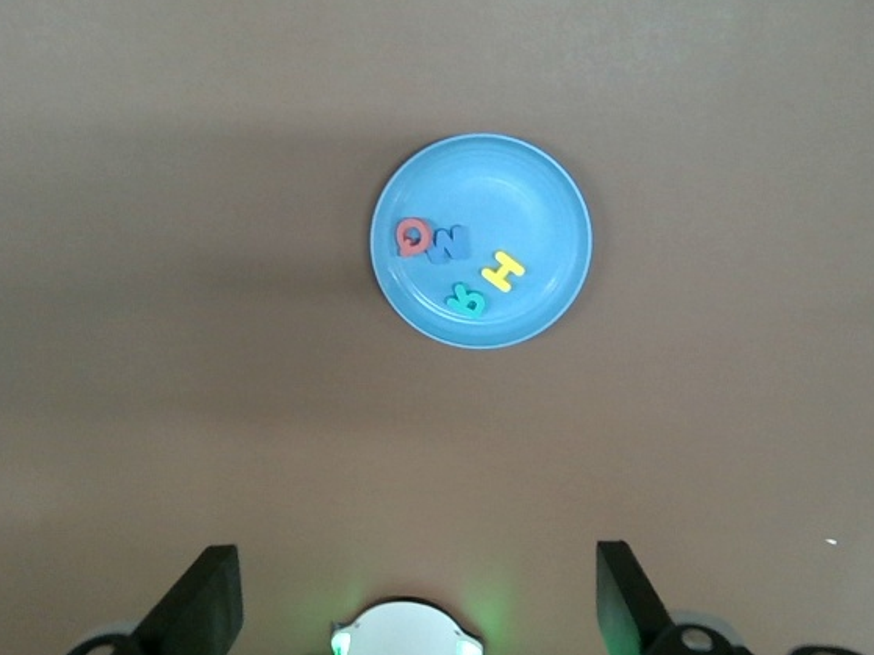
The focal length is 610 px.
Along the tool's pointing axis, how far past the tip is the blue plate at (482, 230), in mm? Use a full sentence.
Looking down the gripper's axis, the fingertips are behind the blue plate at (482, 230) by 406mm.
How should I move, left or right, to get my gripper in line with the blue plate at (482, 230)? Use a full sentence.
To bring the tool in line with the blue plate at (482, 230), nudge it right.
